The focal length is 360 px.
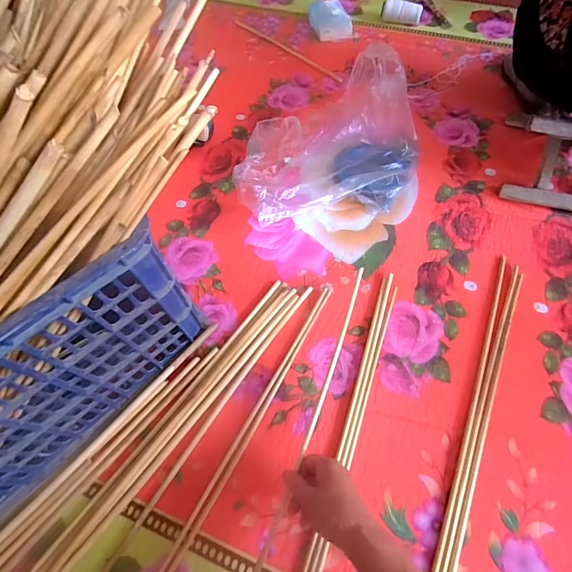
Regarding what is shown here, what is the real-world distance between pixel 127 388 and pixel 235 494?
0.220m

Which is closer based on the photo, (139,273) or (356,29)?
(139,273)

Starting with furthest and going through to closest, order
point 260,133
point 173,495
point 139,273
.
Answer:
point 260,133 > point 173,495 > point 139,273

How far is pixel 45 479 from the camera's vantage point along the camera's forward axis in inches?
20.11

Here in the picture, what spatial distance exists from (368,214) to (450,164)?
233 mm

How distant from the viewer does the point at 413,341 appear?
571 mm

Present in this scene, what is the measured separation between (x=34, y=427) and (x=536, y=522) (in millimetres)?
637

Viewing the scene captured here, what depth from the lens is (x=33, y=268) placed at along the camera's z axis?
31.8 cm

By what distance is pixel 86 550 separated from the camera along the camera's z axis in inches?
18.68

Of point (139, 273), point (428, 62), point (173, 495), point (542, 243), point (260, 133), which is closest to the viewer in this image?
point (139, 273)

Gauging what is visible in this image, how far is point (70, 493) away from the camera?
504 mm

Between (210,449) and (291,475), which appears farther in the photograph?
(210,449)

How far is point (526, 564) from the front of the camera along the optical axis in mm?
434

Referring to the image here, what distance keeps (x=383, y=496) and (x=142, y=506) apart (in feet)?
1.063

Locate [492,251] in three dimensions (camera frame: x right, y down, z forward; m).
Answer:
(0.380, -0.063, 0.638)

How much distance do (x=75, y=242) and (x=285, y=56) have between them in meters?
0.924

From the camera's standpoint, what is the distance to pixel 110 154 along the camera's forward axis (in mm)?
302

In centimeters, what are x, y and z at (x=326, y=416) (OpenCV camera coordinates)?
(6.1, 19.3, 53.2)

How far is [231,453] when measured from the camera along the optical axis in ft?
1.690

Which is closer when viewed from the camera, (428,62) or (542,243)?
(542,243)

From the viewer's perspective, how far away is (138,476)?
511mm

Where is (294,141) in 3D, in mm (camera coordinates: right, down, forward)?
(20, -324, 785)

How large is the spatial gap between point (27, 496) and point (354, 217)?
2.193ft
